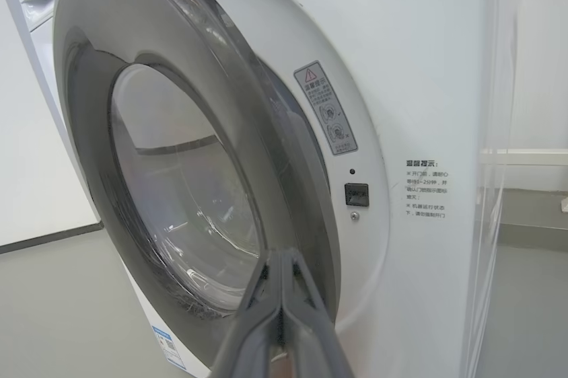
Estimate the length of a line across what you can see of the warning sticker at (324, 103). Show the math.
True span ≈ 8.5 cm
Edge pixels: (305, 66), (349, 153)
Span in pixels = sqrt((349 - 305)^2 + (153 - 66)^2) = 97 px
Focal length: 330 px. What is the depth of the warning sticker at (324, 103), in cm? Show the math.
Depth = focal length * true span / span in pixels = 330 * 8.5 / 97 = 28.9 cm
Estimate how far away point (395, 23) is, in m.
0.223
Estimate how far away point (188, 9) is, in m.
0.199
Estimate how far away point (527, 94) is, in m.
0.976
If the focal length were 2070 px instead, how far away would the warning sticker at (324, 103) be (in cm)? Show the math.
Depth = focal length * true span / span in pixels = 2070 * 8.5 / 97 = 181.4 cm
